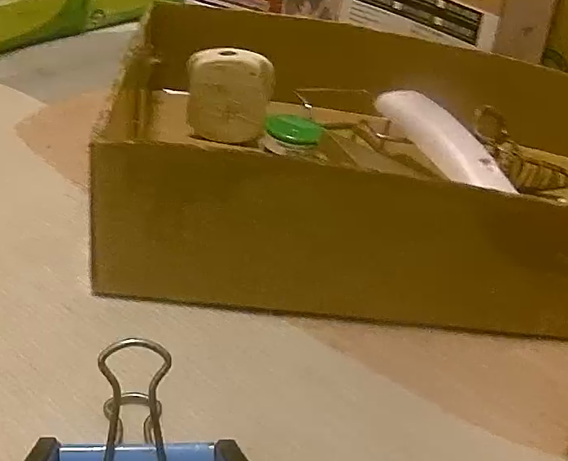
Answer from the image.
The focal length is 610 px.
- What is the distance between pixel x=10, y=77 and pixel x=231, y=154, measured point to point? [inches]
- 10.7 inches
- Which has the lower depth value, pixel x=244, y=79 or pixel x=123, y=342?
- pixel x=123, y=342
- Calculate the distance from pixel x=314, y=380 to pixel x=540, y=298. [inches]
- 4.0 inches
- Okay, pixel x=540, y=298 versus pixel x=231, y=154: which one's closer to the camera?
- pixel x=231, y=154
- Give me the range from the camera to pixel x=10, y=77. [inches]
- 15.0 inches
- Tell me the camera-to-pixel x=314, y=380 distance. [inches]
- 8.0 inches
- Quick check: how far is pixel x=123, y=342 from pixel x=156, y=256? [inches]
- 1.3 inches
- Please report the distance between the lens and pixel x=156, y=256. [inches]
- 8.2 inches
